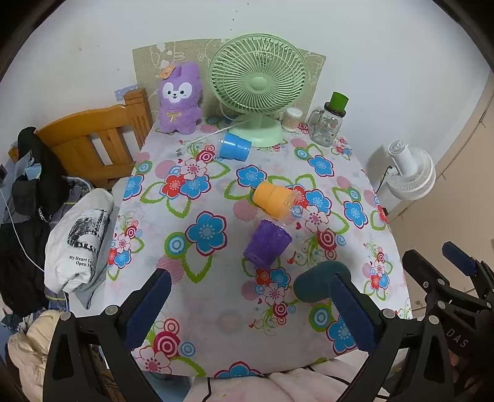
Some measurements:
| greater camera distance (the purple cup seen at (270, 240), the purple plush) | the purple plush |
| the blue cup seen at (234, 147)_width | 0.078 m |
| the orange cup seen at (277, 200) measured width | 0.081 m |
| the purple cup seen at (270, 240)_width | 0.062 m |
